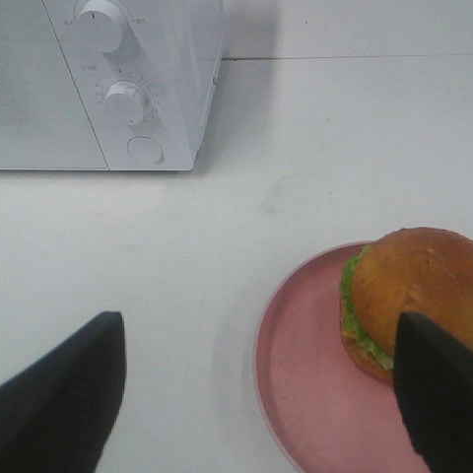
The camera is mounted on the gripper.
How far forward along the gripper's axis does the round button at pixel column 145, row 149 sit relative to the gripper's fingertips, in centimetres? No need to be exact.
about 40 centimetres
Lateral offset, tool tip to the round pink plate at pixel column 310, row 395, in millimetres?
41 millimetres to the right
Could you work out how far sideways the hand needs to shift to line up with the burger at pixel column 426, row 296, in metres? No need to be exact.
0.11 metres to the right
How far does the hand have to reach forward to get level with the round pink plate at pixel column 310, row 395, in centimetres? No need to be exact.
about 20 centimetres
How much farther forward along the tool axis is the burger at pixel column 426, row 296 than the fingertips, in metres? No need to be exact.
about 0.18 metres
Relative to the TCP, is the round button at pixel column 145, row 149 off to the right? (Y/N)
N
